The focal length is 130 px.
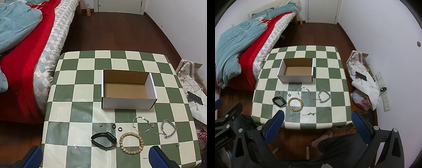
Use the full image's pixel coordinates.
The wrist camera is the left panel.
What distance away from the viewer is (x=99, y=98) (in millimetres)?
460

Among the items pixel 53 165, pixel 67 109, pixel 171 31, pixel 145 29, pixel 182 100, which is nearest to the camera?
pixel 53 165

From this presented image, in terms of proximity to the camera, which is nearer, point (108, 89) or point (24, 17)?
point (108, 89)

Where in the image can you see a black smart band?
[104,139]

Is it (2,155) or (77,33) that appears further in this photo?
(77,33)

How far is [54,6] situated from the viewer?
3.582 ft

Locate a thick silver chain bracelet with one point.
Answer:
(169, 129)

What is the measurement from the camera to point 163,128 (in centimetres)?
39.4

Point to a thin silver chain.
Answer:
[142,124]

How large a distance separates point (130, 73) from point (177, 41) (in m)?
1.262

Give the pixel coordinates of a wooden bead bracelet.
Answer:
(131,142)

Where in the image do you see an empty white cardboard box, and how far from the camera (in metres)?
(129,103), 0.409 metres

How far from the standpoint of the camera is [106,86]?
49.5 cm

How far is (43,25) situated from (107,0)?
1720 millimetres

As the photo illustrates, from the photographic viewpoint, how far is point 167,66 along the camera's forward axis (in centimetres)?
59.5

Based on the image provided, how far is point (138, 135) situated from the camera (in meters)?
0.375

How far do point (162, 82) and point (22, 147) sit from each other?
94.8 cm

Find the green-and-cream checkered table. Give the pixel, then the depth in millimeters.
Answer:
[72,161], 317 millimeters

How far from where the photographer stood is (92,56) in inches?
24.14

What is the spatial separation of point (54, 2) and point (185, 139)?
166.1 centimetres

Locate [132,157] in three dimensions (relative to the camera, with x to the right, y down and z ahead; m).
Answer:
(0.089, 0.213, 0.334)

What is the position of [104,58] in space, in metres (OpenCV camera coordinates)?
(0.005, -0.118, 0.601)

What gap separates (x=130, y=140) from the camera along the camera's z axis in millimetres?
368
